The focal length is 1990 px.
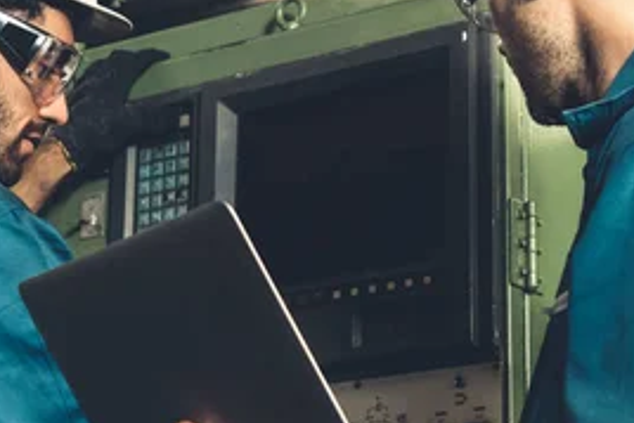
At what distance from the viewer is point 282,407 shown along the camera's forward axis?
5.55ft

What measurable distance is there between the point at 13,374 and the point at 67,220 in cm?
96

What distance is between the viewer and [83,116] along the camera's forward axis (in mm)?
2981

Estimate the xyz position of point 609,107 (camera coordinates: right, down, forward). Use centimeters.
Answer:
(27, -10, 188)

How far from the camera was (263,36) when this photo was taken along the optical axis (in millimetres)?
2885

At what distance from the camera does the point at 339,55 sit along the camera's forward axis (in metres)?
2.73

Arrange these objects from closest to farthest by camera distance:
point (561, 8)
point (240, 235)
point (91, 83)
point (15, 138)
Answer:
point (240, 235) < point (561, 8) < point (15, 138) < point (91, 83)

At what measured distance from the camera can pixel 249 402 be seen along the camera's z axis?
1.72 metres

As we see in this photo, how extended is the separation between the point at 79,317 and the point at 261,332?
0.21 meters

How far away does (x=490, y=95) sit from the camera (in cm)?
255

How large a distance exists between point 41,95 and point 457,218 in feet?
1.81

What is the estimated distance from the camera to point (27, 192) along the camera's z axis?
121 inches

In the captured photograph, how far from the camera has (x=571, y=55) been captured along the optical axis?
196 cm

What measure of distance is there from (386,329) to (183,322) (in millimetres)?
910

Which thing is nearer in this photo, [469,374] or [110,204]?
[469,374]

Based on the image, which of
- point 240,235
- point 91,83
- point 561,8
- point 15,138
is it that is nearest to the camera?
point 240,235

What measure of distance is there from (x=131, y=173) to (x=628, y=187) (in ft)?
4.40

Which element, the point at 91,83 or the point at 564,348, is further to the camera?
the point at 91,83

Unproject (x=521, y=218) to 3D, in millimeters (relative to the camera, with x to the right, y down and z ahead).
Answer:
(256, 9, 2512)

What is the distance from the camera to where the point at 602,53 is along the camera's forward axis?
76.3 inches

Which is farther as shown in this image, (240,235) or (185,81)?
(185,81)

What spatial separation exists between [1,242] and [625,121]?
736 mm

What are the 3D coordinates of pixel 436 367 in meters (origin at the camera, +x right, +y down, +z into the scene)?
(0.15, 0.20, 2.55)
